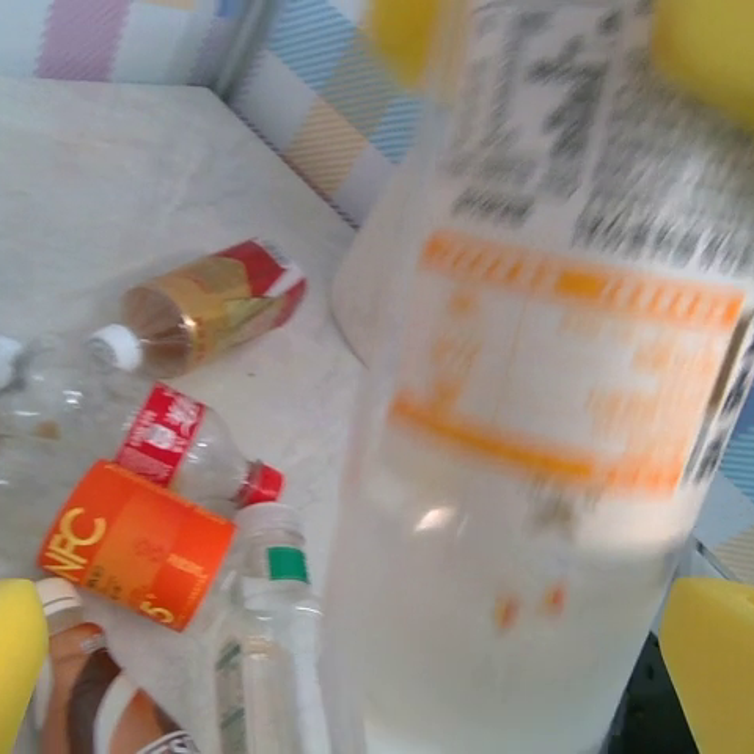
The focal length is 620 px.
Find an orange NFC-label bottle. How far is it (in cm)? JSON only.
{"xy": [124, 541], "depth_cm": 27.6}
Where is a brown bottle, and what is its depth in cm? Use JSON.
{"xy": [93, 710], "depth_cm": 23.6}
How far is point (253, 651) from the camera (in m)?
0.282
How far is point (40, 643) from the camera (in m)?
0.093
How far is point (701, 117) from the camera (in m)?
0.066
